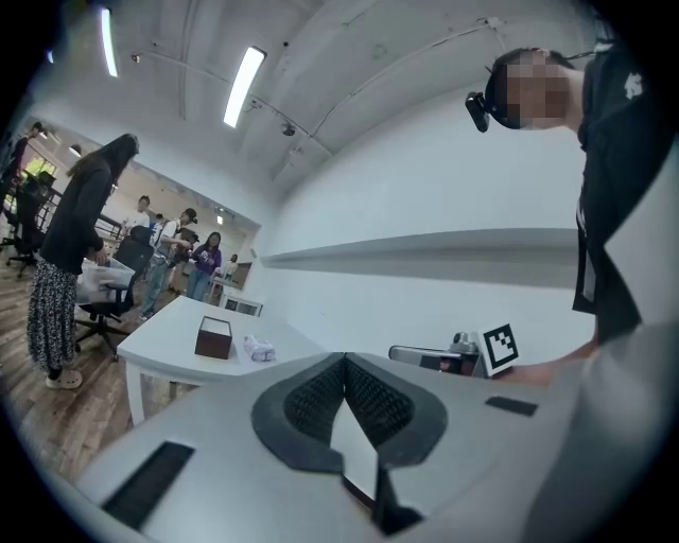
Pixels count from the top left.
Prompt: Q: distance between the container @ (x=213, y=338) and the spot at pixel (x=268, y=330)?
Response: around 673 mm

Prompt: what is distance between the spot at pixel (x=413, y=154) and the spot at pixel (x=425, y=331)
Response: around 1119 mm

Prompt: The spot at pixel (x=425, y=331) — depth?
Response: around 659 mm

Prompt: Say how far the spot at pixel (x=224, y=228) is from the spot at pixel (x=205, y=232).
Response: around 876 mm

Prompt: depth of the container @ (x=213, y=338)
Response: around 461 mm

Prompt: What distance is the spot at pixel (x=246, y=210) from the camera at?
Response: around 2906 mm

